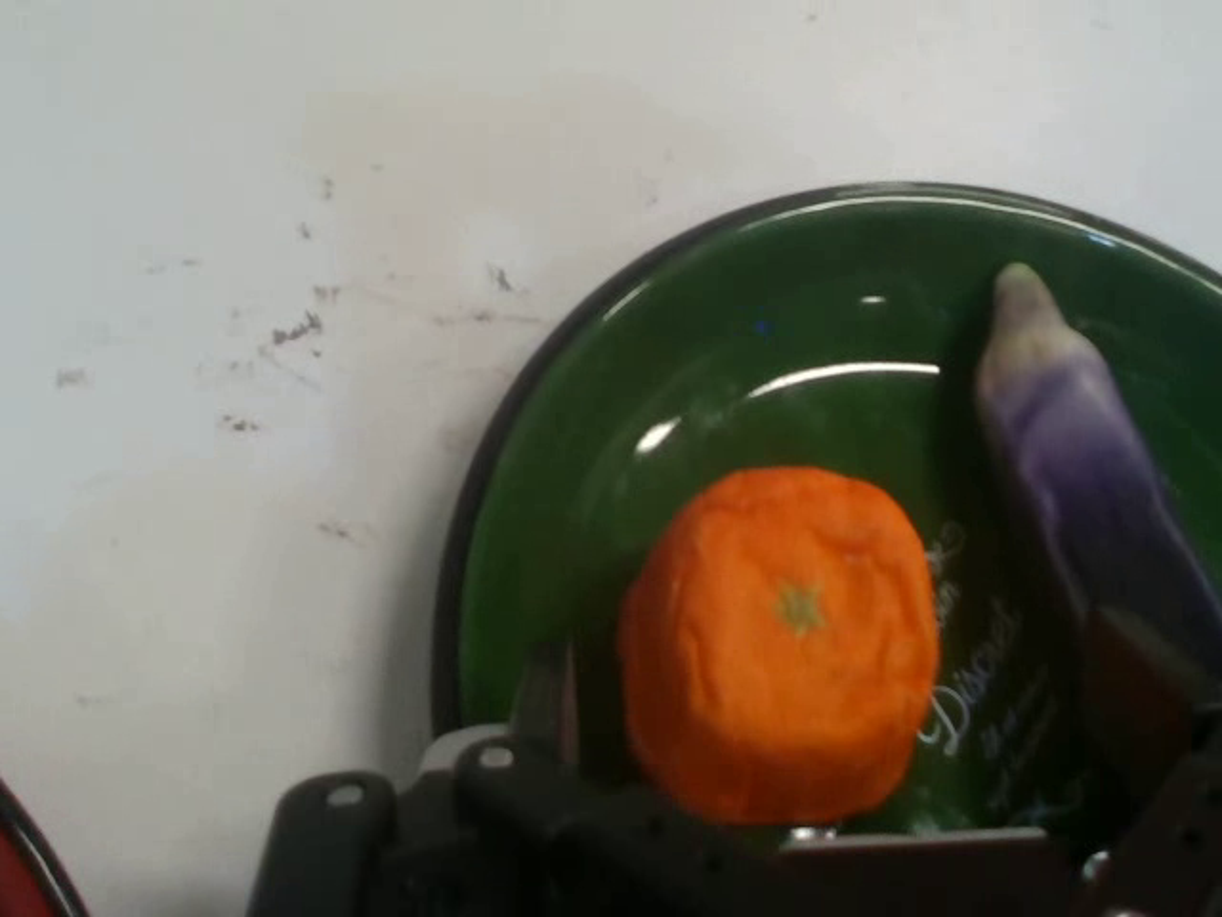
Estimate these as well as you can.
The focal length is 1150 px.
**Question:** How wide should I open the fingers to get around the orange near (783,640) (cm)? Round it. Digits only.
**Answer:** 6

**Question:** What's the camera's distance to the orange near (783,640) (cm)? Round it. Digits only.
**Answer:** 20

